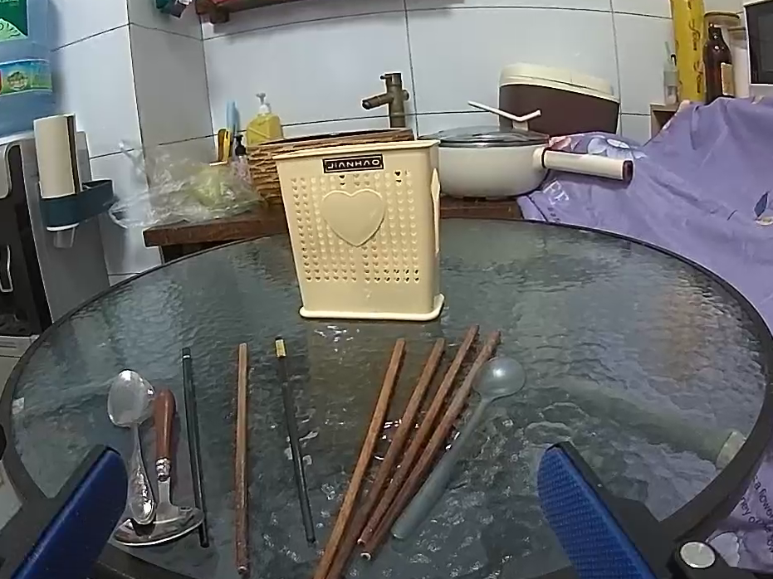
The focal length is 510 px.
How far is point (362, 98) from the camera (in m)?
1.338
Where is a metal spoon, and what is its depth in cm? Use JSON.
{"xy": [502, 379], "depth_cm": 32.3}
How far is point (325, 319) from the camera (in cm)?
48.7
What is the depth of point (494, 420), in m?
0.300
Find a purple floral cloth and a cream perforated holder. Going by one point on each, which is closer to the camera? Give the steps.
Purple floral cloth: at (765, 214), depth ≈ 61.3 cm
Cream perforated holder: at (364, 206), depth ≈ 43.2 cm
Depths: 43.2 < 61.3
Closer to the camera: cream perforated holder
